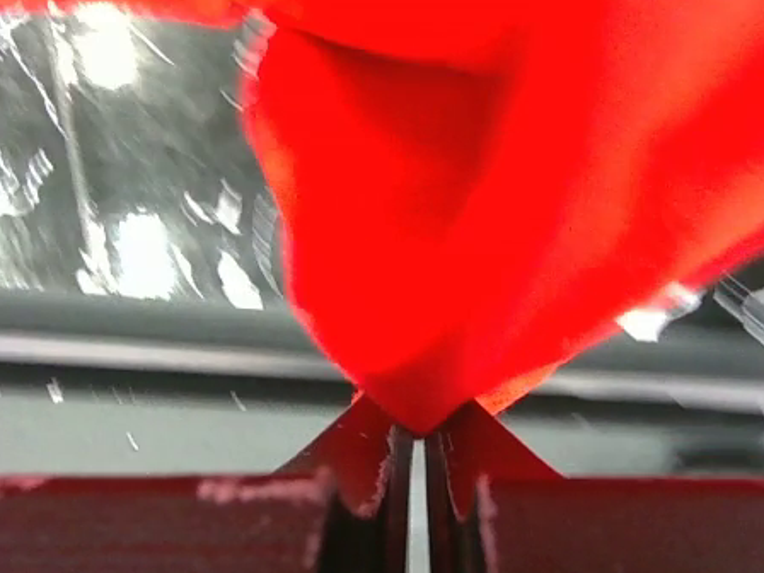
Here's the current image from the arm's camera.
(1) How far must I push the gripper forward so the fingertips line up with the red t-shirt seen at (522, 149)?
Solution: 1.5 cm.
